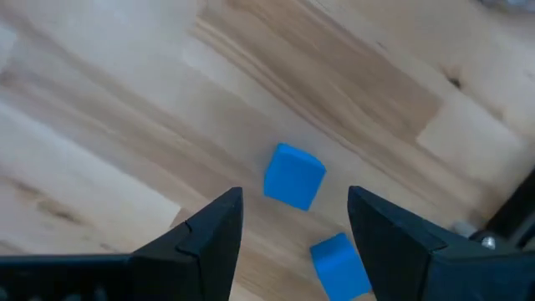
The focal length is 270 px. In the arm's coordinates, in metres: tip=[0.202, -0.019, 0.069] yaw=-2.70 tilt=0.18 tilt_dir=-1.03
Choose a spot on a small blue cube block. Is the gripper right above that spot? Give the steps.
Small blue cube block: pixel (296, 170)
Where the gripper would land: (291, 163)
Gap right in the picture ~ 0.002 m
Gap up in the picture ~ -0.005 m
Picture right, in the arm's axes = (cos(yaw), sin(yaw)) = (cos(-2.70), sin(-2.70)) = (-0.904, -0.427)
Picture up, in the arm's axes = (-sin(yaw), cos(yaw)) = (0.427, -0.904)
Move = gap right * picture right + gap up * picture up = 0.002 * (-0.904, -0.427) + (-0.005) * (0.427, -0.904) = (-0.004, 0.004) m
Target = tip + move = (0.202, -0.019) + (-0.004, 0.004) = (0.198, -0.015) m
Length of the move = sqrt((-0.004)**2 + 0.004**2) = 0.006 m
Lined up (within 0.02 m)? 0.006 < 0.02, so yes
